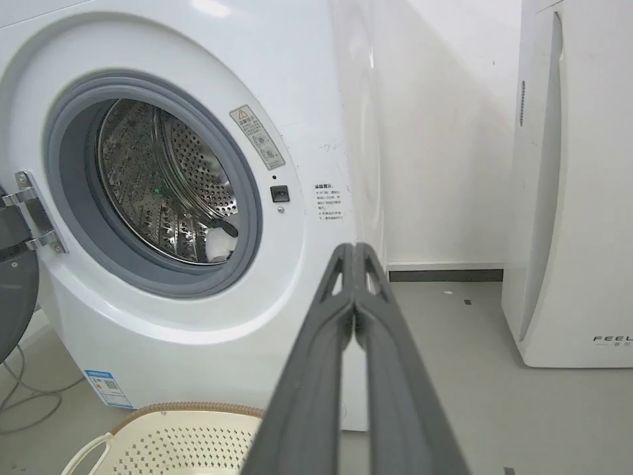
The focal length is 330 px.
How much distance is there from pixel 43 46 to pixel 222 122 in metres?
0.244

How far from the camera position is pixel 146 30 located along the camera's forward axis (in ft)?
1.225

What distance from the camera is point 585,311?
0.537m

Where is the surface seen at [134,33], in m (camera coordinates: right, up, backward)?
(-0.207, 0.232, -0.379)

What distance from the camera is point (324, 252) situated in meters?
0.424

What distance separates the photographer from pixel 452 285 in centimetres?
95.6

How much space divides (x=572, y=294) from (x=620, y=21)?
0.418 m

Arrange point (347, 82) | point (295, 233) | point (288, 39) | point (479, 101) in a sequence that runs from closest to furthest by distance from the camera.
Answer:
point (288, 39) < point (347, 82) < point (295, 233) < point (479, 101)

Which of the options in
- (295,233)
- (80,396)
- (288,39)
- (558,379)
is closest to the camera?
(288,39)

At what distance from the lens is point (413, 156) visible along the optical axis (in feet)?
2.716

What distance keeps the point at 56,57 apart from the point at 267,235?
0.341 m

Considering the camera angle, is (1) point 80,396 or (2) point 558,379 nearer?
(2) point 558,379

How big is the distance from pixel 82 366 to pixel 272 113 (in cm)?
66.7

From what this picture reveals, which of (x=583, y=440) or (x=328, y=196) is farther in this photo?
(x=583, y=440)

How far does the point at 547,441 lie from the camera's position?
20.35 inches

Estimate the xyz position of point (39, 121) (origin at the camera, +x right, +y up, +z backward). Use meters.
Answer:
(-0.384, 0.162, -0.472)

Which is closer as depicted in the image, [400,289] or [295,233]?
[295,233]

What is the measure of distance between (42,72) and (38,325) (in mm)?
1029

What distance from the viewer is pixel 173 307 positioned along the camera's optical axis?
0.572 meters

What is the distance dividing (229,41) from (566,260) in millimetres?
584

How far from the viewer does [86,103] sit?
436 millimetres

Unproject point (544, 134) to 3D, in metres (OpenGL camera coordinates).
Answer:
(0.351, 0.160, -0.464)

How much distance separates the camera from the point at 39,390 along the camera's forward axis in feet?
2.815
